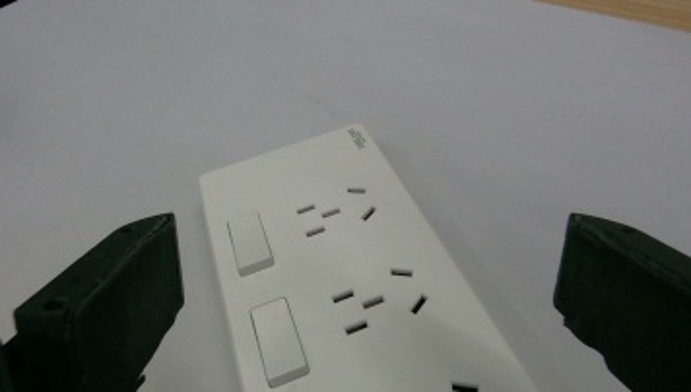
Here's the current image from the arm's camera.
Question: Range to the spot at 33,171?
Answer: 24.6 cm

Question: Range to the white power strip at pixel 356,297?
Answer: 15.0 cm

Question: Range to the spot at 284,30?
Answer: 32.6 cm

